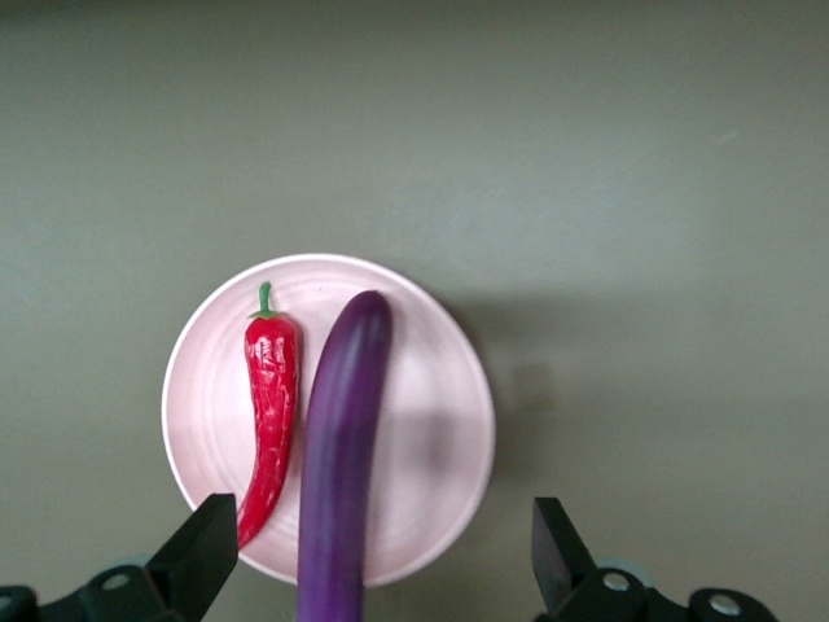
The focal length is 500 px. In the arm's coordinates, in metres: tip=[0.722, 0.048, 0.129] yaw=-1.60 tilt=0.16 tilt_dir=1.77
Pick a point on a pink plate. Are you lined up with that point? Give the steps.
Pink plate: pixel (435, 433)
Where the gripper would land: (435, 396)
Gap right in the image ≈ 0.000 m
Gap up in the image ≈ -0.023 m
Image right, in the arm's axes = (cos(yaw), sin(yaw)) = (cos(-1.60), sin(-1.60)) = (-0.029, -1.000)
Image up, in the arm's axes = (-sin(yaw), cos(yaw)) = (1.000, -0.029)
Move = gap right * image right + gap up * image up = 0.000 * (-0.029, -1.000) + (-0.023) * (1.000, -0.029) = (-0.023, 0.001) m
New position = tip + move = (0.722, 0.048) + (-0.023, 0.001) = (0.699, 0.049) m
Length of the move = sqrt((-0.023)^2 + 0.001^2) = 0.023 m
Lined up (within 0.02 m)? 0.023 >= 0.02, so no
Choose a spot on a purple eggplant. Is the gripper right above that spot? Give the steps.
Purple eggplant: pixel (346, 391)
Where the gripper would land: (435, 396)
Gap right in the image ≈ -0.043 m
Gap up in the image ≈ 0.010 m
Image right, in the arm's axes = (cos(yaw), sin(yaw)) = (cos(-1.60), sin(-1.60)) = (-0.029, -1.000)
Image up, in the arm's axes = (-sin(yaw), cos(yaw)) = (1.000, -0.029)
Move = gap right * image right + gap up * image up = -0.043 * (-0.029, -1.000) + 0.010 * (1.000, -0.029) = (0.011, 0.043) m
New position = tip + move = (0.722, 0.048) + (0.011, 0.043) = (0.733, 0.091) m
Length of the move = sqrt(0.011^2 + 0.043^2) = 0.044 m
Lined up (within 0.02 m)? 0.044 >= 0.02, so no
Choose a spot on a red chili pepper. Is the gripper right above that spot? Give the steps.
Red chili pepper: pixel (272, 336)
Where the gripper would land: (435, 396)
Gap right in the image ≈ -0.091 m
Gap up in the image ≈ 0.037 m
Image right, in the arm's axes = (cos(yaw), sin(yaw)) = (cos(-1.60), sin(-1.60)) = (-0.029, -1.000)
Image up, in the arm's axes = (-sin(yaw), cos(yaw)) = (1.000, -0.029)
Move = gap right * image right + gap up * image up = -0.091 * (-0.029, -1.000) + 0.037 * (1.000, -0.029) = (0.040, 0.090) m
New position = tip + move = (0.722, 0.048) + (0.040, 0.090) = (0.762, 0.138) m
Length of the move = sqrt(0.040^2 + 0.090^2) = 0.098 m
Lined up (within 0.02 m)? 0.098 >= 0.02, so no
